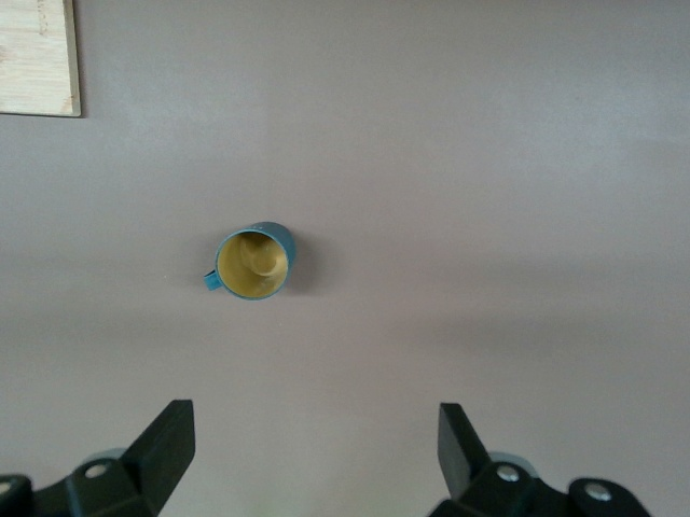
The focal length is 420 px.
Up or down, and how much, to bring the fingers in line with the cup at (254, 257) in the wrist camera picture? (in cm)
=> up 1.7 cm
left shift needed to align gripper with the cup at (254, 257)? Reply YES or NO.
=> YES
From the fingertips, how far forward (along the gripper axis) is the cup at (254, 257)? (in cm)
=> 40.1 cm
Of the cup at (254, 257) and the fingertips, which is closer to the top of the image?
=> the cup at (254, 257)
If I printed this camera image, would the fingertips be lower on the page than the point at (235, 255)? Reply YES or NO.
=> YES
